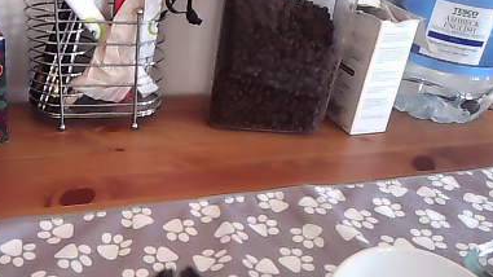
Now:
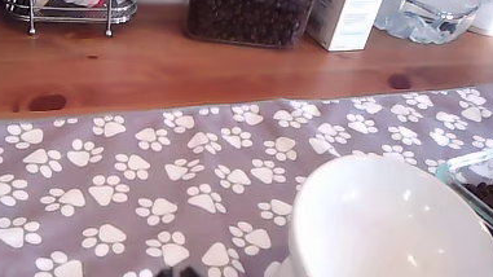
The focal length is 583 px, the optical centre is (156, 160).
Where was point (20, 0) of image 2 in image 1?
[51, 99]
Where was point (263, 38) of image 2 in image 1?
[284, 124]
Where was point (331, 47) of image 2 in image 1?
[353, 130]
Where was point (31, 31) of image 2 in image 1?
[61, 127]
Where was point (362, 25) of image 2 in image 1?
[382, 108]
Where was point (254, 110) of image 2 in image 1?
[279, 197]
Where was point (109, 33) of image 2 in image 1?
[135, 125]
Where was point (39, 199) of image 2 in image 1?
out of view
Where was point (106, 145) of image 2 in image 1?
[135, 238]
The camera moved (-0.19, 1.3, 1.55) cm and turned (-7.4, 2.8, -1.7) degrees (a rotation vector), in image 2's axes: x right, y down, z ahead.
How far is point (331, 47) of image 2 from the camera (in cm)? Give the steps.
Match in image 1: (353, 130)
Lens distortion: small
Without the rotation = (353, 130) rotated by (7.4, -2.8, 1.7) degrees = (326, 60)
Disparity in y = 60 - 47 = 13 px
Pixels from centre = 60 - 160 = -100 px
Depth = (focal length · move down - pixels from centre · move ahead) / disparity = (583 · 1.3 - (-100) · 1.55) / 13 = (757.9 - (-155)) / 13 = 912.9 / 13 = 70.2 cm
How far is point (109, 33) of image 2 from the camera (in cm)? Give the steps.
Match in image 1: (135, 125)
Lens distortion: small
Without the rotation = (135, 125) rotated by (7.4, -2.8, 1.7) degrees = (108, 47)
Disparity in y = 47 - 33 = 14 px
Pixels from centre = 47 - 160 = -113 px
Depth = (focal length · move down - pixels from centre · move ahead) / disparity = (583 · 1.3 - (-113) · 1.55) / 14 = (757.9 - (-175.15)) / 14 = 933.05 / 14 = 66.6 cm
